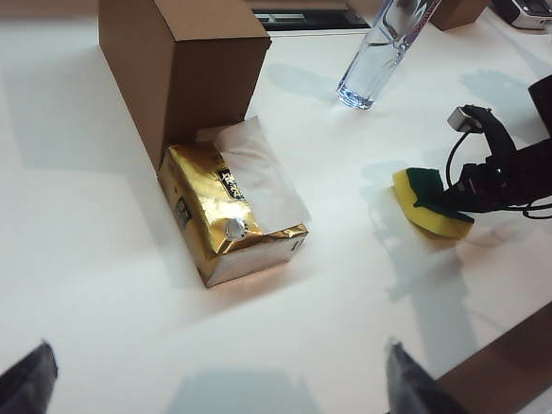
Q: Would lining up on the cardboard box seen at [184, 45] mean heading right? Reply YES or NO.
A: NO.
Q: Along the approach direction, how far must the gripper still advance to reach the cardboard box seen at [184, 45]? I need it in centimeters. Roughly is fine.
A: 30 cm.
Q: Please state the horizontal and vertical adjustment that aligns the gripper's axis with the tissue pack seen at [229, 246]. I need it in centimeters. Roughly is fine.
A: Left: 2 cm, down: 15 cm.
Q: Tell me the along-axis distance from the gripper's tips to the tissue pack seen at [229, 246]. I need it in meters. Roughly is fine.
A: 0.24 m.
